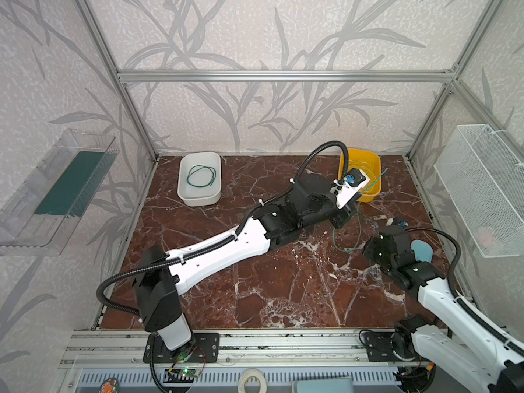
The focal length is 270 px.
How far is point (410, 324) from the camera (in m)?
0.663
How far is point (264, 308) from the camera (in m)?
0.826
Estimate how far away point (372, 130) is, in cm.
119.6
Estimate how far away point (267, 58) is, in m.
0.941
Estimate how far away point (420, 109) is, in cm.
110.3
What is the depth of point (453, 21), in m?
0.853
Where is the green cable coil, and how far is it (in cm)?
(195, 168), 117.4 cm
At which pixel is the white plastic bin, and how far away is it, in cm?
(199, 176), 115.1 cm
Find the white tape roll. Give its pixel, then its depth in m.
(252, 383), 0.706 m
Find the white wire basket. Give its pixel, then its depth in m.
(512, 213), 0.621 m
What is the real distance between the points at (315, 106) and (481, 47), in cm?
56.2
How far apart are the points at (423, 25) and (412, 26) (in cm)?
3.6
